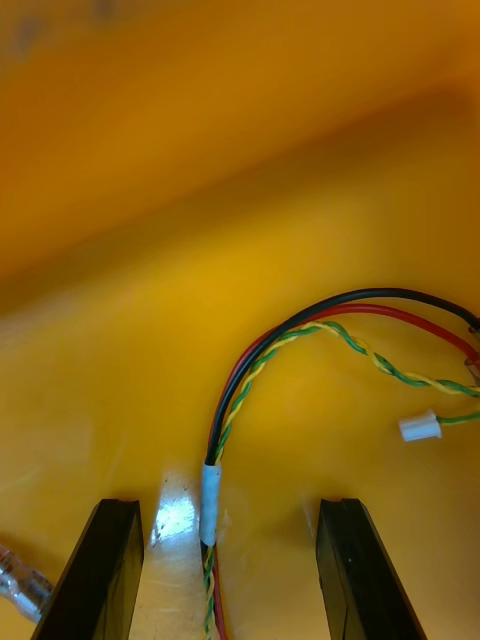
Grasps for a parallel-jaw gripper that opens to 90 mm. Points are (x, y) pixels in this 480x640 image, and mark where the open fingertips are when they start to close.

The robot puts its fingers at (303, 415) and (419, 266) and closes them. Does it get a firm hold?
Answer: Yes

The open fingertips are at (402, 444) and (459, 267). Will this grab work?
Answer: No

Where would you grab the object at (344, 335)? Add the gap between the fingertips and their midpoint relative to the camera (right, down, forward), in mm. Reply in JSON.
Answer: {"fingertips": [[324, 388], [393, 296]], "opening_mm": 25, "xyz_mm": [28, 5, 86]}

